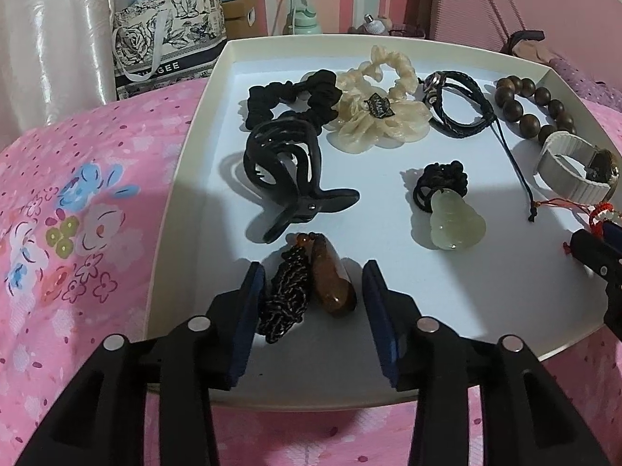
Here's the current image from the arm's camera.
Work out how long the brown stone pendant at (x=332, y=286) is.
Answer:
Taking its longest dimension, the brown stone pendant at (x=332, y=286) measures about 3.8 cm.
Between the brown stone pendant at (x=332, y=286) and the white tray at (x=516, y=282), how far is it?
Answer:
The real-world distance between the white tray at (x=516, y=282) and the brown stone pendant at (x=332, y=286) is approximately 10.1 cm.
